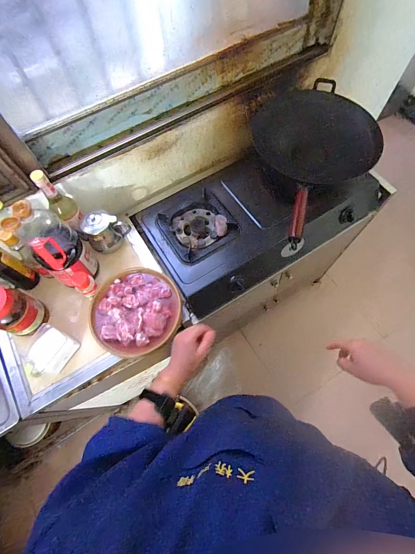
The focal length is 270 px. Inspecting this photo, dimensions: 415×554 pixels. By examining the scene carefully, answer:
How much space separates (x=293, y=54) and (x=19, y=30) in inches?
29.49

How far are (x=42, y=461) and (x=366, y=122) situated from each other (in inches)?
72.08

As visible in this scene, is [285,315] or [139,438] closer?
[139,438]

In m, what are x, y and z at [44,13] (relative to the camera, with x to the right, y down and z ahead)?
(-0.384, -0.620, 0.647)

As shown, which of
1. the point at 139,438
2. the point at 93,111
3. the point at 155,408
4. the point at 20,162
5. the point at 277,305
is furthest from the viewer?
the point at 277,305

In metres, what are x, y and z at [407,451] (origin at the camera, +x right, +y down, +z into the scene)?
(0.292, 0.255, 0.401)

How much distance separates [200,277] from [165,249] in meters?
0.132

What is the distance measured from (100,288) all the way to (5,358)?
310mm

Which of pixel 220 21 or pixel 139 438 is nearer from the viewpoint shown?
pixel 139 438

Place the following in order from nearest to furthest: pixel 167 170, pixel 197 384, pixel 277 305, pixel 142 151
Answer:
pixel 142 151 → pixel 167 170 → pixel 197 384 → pixel 277 305

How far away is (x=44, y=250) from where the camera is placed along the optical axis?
60.1cm

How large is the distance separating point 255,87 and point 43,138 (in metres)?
0.637

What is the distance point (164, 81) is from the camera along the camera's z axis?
72.9 cm

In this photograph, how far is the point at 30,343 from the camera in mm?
657

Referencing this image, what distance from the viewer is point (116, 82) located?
864 mm

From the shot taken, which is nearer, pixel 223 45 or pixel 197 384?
pixel 223 45

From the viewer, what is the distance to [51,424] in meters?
1.234

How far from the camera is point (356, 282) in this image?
179.6 centimetres

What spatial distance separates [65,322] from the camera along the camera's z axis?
0.814m

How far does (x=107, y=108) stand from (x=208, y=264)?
48.1 cm

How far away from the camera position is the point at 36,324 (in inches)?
28.31

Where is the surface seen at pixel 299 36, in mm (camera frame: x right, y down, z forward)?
(279, -727, 832)

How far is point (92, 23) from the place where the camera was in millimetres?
734
